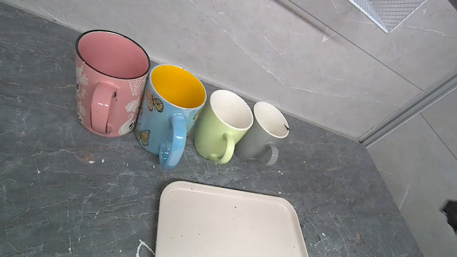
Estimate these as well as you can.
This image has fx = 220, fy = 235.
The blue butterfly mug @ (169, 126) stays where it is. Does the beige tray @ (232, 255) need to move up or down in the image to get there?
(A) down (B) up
B
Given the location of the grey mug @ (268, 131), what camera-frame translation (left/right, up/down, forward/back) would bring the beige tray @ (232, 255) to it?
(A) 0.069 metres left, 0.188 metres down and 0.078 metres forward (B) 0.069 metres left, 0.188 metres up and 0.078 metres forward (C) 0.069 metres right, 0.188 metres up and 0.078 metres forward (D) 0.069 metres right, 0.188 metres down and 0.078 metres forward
C
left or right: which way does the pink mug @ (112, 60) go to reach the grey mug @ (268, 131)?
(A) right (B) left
A
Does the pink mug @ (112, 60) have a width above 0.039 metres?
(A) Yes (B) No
A
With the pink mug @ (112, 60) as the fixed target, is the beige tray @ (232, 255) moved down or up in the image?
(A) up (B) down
A
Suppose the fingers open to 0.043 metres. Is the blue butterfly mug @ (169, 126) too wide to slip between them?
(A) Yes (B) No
A
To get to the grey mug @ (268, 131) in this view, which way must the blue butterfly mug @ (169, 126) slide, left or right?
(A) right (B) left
A
